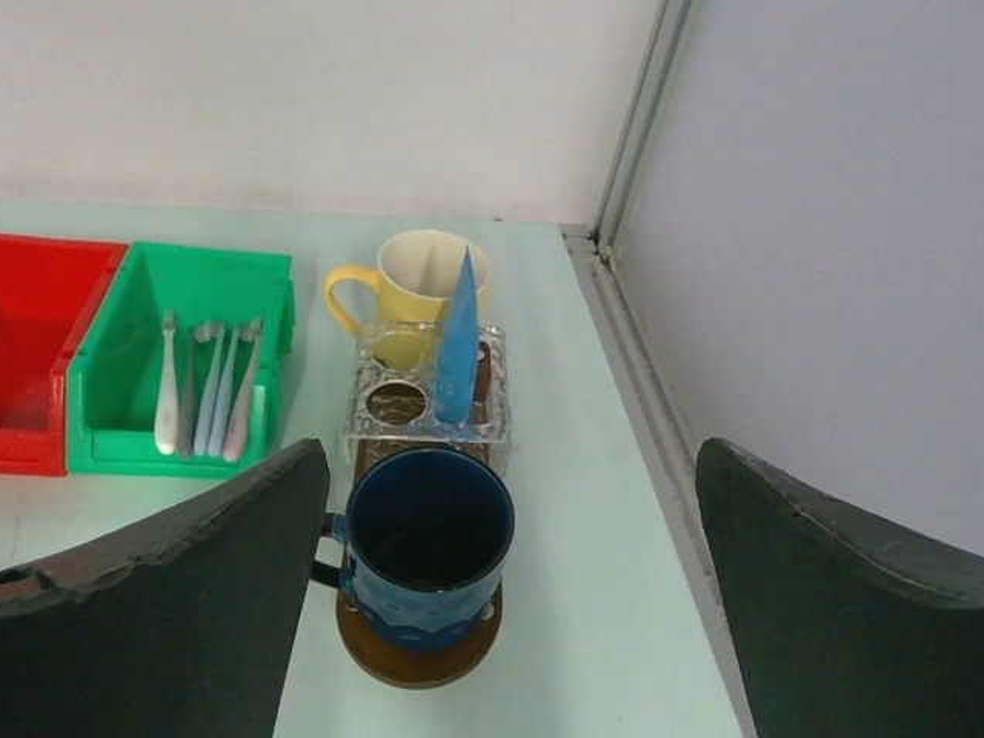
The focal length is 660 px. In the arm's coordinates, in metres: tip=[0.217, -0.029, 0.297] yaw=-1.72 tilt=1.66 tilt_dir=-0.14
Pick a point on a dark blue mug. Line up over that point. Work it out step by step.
Dark blue mug: at (422, 529)
Where the gripper would land: below the picture
Offset right in the picture ≈ -0.022 m
Offset up in the picture ≈ 0.115 m
Picture right, in the arm's axes = (cos(yaw), sin(yaw)) = (cos(-1.72), sin(-1.72)) = (-0.149, -0.989)
Picture up, in the arm's axes = (-sin(yaw), cos(yaw)) = (0.989, -0.149)
Move = offset right · picture right + offset up · picture up = -0.022 · (-0.149, -0.989) + 0.115 · (0.989, -0.149) = (0.117, 0.005) m
Goal = tip + move = (0.217, -0.029) + (0.117, 0.005) = (0.334, -0.024) m
Distance to move = √(0.117² + 0.005²) = 0.117 m
Lined up already (within 0.02 m)? 0.117 ≥ 0.02, so no
